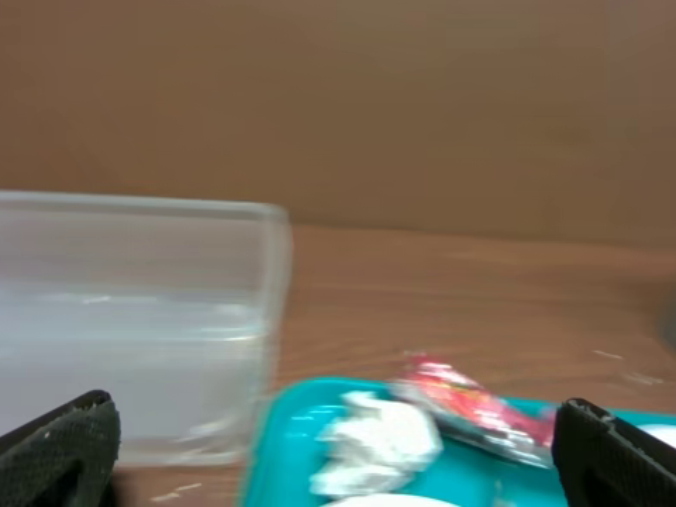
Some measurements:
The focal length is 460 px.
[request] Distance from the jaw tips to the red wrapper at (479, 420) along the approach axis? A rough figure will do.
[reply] roughly 0.15 meters
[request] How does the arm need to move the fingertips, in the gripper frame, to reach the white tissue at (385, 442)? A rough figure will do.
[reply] right 0.03 meters, down 0.16 meters, forward 0.13 meters
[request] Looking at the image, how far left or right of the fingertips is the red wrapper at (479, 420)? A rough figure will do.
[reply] right 0.10 meters
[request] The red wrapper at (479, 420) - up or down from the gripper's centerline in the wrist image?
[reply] down
